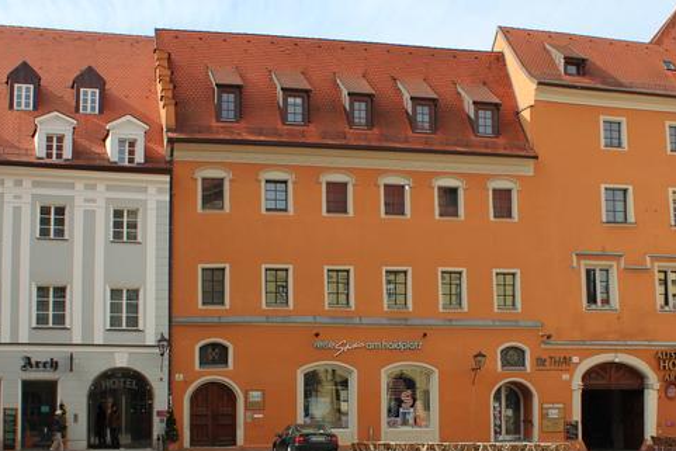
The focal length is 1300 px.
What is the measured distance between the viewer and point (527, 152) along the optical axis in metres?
46.9

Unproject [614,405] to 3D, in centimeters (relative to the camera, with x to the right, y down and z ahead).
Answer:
(1027, 666, 4765)

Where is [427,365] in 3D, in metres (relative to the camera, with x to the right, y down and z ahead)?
(3.11, 4.86, 44.74)

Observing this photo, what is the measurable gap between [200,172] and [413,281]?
8.22 meters

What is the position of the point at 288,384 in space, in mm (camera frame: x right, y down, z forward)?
(-1650, 5335, 43587)

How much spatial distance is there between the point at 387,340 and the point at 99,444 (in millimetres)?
10217

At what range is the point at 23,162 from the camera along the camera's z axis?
140 feet

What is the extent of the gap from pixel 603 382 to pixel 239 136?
15764mm

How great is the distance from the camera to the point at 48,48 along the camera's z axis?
4852cm

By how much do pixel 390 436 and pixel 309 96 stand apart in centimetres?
1246

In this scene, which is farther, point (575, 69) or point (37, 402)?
point (575, 69)

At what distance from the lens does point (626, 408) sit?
4750 centimetres

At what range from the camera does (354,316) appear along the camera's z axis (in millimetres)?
44438

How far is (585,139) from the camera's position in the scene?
1891 inches

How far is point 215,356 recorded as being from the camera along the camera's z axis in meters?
43.2

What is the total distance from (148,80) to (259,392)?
40.9ft

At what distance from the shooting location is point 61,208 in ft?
141

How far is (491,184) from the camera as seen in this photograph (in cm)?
4654

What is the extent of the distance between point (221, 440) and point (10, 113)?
1326 centimetres
